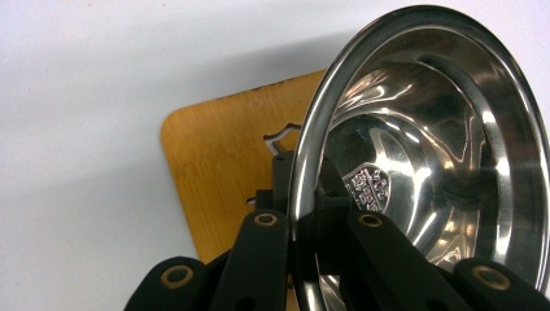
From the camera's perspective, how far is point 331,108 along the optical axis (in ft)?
0.26

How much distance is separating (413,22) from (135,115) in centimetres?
12.4

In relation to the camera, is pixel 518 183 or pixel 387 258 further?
pixel 518 183

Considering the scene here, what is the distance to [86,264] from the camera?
128 mm

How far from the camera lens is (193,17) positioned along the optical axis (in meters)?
0.15

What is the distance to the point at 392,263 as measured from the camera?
0.06 m

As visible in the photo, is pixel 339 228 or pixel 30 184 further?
pixel 30 184

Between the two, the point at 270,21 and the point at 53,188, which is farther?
the point at 270,21

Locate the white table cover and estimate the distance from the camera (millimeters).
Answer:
[83,83], 134 millimeters

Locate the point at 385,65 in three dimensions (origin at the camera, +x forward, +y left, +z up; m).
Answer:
(0.116, -0.046, 0.038)

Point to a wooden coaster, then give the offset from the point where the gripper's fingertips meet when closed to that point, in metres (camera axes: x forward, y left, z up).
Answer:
(221, 175), offset (0.023, 0.036, -0.002)

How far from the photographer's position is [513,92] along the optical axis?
0.395 feet

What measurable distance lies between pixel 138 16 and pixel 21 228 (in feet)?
0.37

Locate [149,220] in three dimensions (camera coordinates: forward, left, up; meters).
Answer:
(0.134, 0.060, -0.031)

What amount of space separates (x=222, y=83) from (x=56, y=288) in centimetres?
12.1

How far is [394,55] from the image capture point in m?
0.11

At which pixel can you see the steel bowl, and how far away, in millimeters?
(428, 156), 150 millimeters

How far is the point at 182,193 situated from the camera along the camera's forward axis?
13.3cm

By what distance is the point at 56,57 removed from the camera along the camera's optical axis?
13.3 cm

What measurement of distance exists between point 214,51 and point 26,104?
90mm
